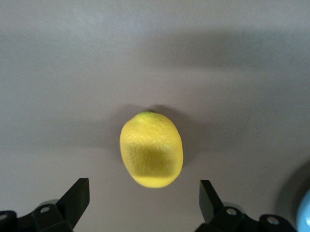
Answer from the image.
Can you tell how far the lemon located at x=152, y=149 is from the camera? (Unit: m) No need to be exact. It's 0.16 metres away.
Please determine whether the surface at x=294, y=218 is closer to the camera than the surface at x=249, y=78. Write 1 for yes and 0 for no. 0
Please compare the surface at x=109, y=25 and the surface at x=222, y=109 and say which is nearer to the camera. The surface at x=109, y=25 sits closer.
